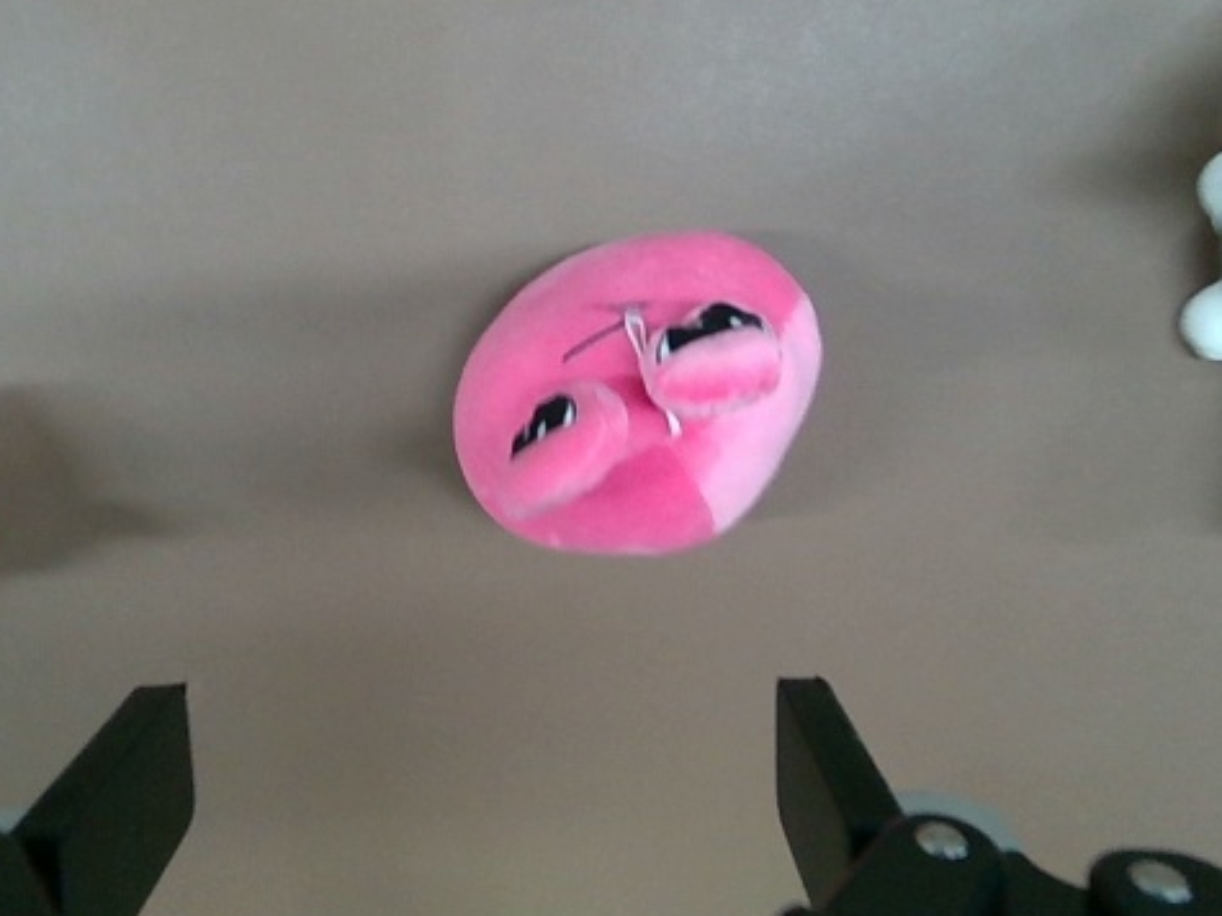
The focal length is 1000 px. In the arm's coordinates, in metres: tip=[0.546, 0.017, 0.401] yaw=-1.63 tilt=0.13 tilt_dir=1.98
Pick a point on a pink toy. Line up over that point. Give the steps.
Pink toy: at (634, 394)
Going straight down, the gripper lands at: (588, 379)
Offset right in the picture ≈ 0.019 m
Offset up in the picture ≈ -0.009 m
Picture right, in the arm's axes = (cos(yaw), sin(yaw)) = (cos(-1.63), sin(-1.63)) = (-0.059, -0.998)
Picture up, in the arm's axes = (-sin(yaw), cos(yaw)) = (0.998, -0.059)
Move = offset right * picture right + offset up * picture up = 0.019 * (-0.059, -0.998) + (-0.009) * (0.998, -0.059) = (-0.010, -0.018) m
Goal = tip + move = (0.546, 0.017) + (-0.010, -0.018) = (0.536, -0.001) m
Distance to move = sqrt((-0.010)^2 + (-0.018)^2) = 0.021 m
Lined up before moving (within 0.02 m)? 0.021 >= 0.02, so no
